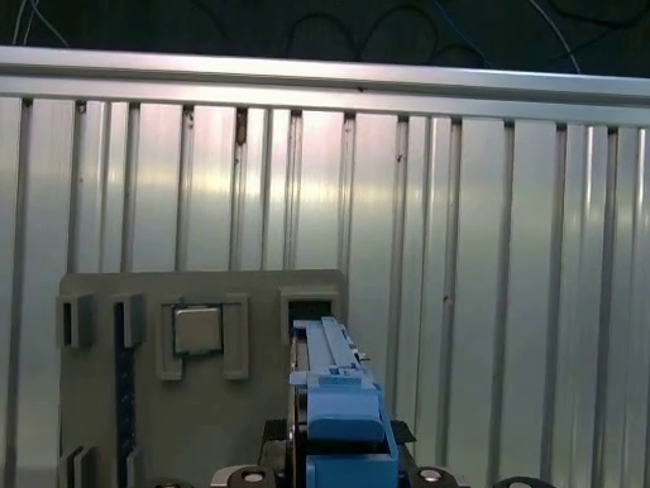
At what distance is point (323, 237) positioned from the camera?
1.219ft

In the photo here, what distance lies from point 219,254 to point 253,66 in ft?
0.464

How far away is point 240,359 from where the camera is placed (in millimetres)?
350

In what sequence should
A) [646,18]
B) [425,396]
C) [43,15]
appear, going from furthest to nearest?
[646,18] > [43,15] > [425,396]

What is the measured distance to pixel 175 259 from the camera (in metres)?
0.364

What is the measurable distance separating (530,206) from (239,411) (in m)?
0.263

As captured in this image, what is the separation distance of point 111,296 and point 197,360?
0.076 m

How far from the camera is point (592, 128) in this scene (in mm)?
386

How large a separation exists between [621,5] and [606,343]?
4.037 ft

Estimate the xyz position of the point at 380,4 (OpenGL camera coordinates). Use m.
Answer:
(0.133, 0.583, -1.227)

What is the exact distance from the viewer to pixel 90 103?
1.189 feet

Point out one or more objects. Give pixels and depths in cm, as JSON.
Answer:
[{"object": "grey holder stand", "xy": [200, 382], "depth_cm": 35.5}]

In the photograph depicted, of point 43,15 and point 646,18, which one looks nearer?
point 43,15

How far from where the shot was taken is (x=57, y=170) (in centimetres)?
36.1

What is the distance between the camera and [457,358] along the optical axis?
1.235ft

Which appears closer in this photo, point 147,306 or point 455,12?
point 147,306

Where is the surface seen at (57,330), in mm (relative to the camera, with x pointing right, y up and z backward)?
(-181, -59, -328)

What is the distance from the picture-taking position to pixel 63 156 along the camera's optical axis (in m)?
0.361
